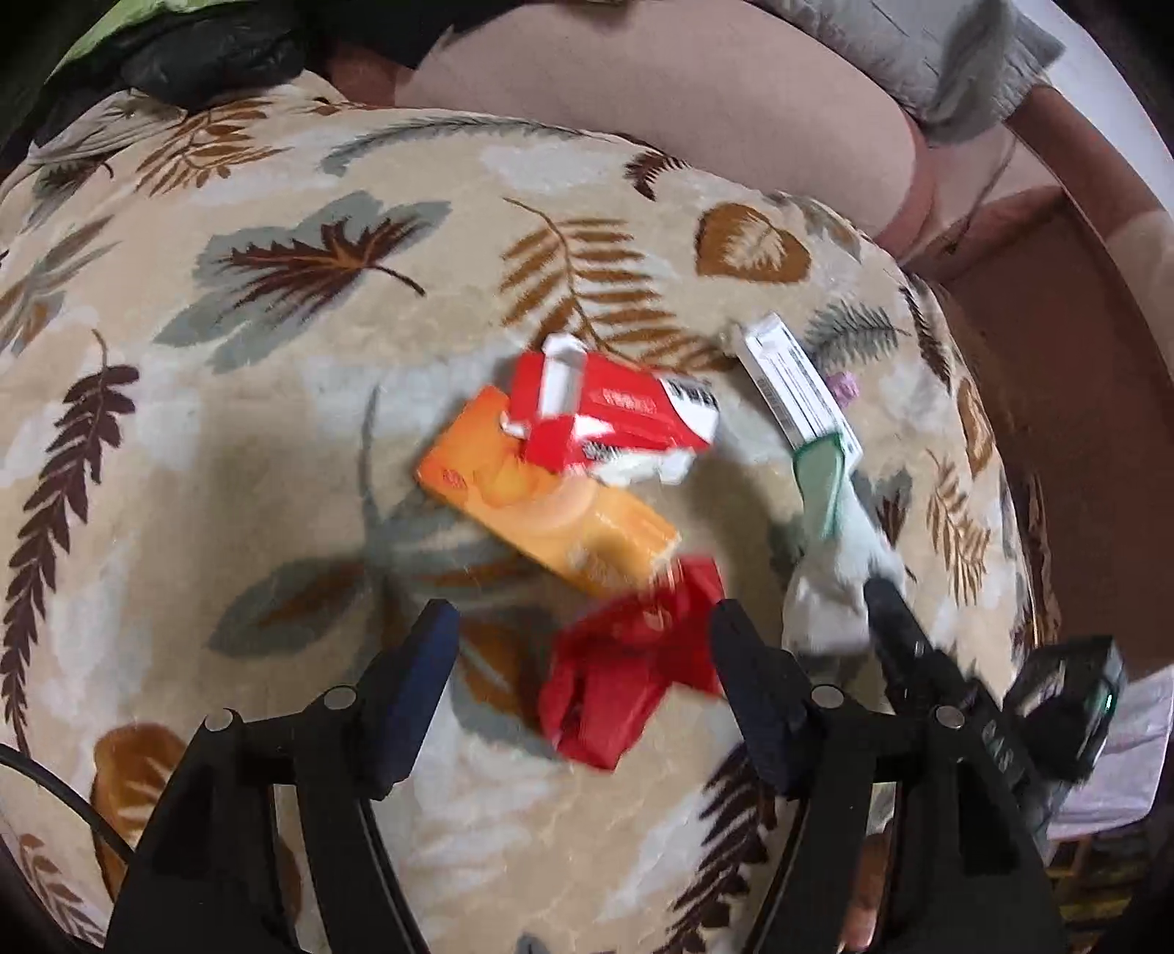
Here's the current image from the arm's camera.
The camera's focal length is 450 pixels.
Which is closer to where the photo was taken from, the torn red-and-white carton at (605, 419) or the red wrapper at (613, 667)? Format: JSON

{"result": "red wrapper"}

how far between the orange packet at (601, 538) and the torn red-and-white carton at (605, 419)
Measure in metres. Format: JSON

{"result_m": 0.045}

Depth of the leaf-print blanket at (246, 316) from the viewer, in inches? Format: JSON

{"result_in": 6.5}

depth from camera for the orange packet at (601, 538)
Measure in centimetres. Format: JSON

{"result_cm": 17.1}

